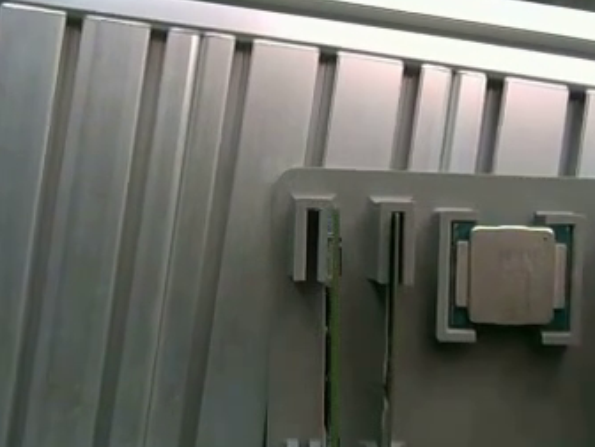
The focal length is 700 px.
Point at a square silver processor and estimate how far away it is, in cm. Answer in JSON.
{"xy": [514, 272], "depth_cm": 30.8}
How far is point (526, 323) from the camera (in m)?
0.308
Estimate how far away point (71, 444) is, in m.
0.320
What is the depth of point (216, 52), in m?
0.323
